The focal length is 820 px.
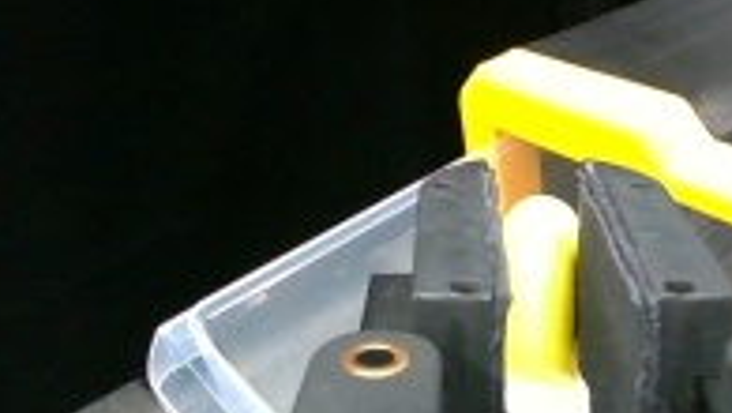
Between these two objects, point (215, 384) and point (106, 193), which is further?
point (106, 193)

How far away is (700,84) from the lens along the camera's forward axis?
18.7cm

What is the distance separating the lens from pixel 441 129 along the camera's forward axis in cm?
150.7

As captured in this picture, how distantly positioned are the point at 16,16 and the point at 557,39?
1.022 meters

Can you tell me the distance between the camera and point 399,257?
21.5cm

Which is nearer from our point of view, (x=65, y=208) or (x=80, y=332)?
(x=65, y=208)

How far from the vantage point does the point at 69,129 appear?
119.4 centimetres

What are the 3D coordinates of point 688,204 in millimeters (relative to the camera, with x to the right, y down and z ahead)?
(70, 0, 169)

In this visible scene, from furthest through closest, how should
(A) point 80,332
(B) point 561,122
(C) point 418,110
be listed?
(C) point 418,110
(A) point 80,332
(B) point 561,122

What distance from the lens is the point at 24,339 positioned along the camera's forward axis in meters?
1.302

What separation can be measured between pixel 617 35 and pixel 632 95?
0.042 m

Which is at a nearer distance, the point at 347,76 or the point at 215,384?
the point at 215,384

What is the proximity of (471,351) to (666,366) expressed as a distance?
0.018 m

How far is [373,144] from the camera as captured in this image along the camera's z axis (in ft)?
4.758

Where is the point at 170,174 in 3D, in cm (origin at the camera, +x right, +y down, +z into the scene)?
(-29.4, -5.0, 129.6)

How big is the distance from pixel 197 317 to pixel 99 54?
1060 mm

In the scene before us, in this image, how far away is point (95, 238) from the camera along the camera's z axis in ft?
4.205

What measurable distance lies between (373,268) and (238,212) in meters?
1.186

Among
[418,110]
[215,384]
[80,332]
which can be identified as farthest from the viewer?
[418,110]

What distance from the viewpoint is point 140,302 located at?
4.484ft

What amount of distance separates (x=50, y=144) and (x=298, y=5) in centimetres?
41.0

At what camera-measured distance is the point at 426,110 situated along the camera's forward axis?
4.831ft

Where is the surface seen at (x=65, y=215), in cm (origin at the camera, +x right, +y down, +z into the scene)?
(-43.1, 1.2, 124.6)
